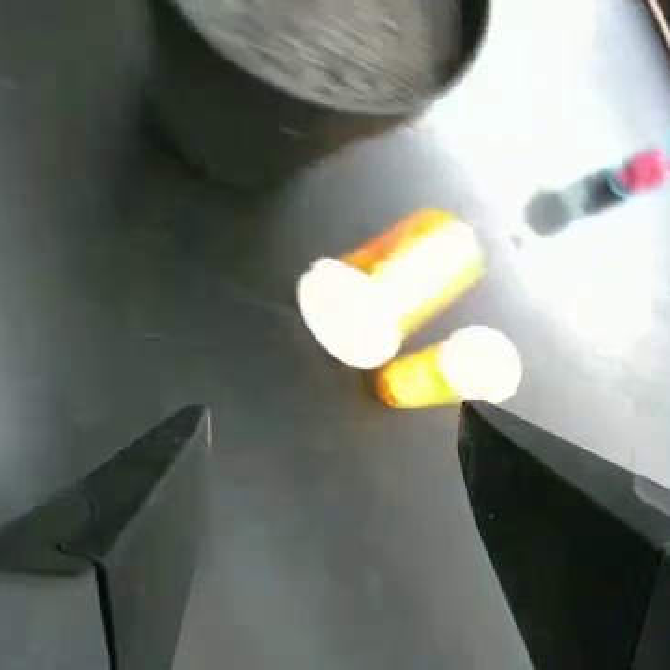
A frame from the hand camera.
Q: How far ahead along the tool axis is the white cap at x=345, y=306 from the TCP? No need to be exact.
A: 6 inches
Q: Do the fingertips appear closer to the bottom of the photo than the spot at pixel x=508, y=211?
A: yes
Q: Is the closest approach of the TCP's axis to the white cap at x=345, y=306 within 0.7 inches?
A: no
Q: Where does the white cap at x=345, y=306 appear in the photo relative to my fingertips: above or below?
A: above
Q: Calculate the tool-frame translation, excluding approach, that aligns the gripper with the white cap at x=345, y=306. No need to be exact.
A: 1 inch right; 1 inch down
